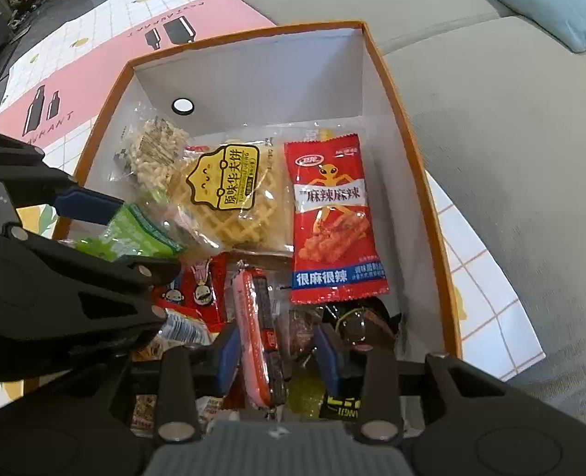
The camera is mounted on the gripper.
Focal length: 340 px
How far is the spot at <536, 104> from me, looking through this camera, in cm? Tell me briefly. Around 32.2 centimetres.
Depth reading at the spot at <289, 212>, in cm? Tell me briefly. 25.0 centimetres.
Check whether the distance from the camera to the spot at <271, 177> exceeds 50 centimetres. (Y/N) N
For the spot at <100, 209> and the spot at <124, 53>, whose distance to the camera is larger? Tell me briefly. The spot at <124, 53>, I'd say.
